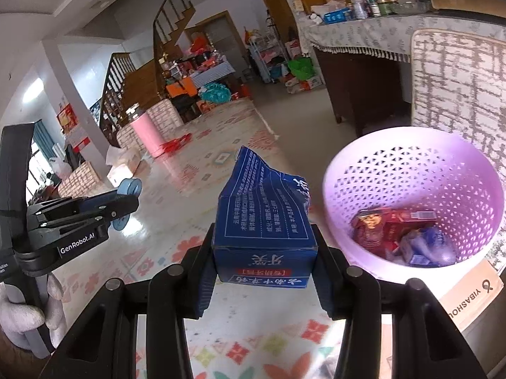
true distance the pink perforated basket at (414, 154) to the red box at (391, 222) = 10.7 cm
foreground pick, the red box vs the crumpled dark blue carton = the crumpled dark blue carton
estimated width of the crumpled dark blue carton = 4.5 cm
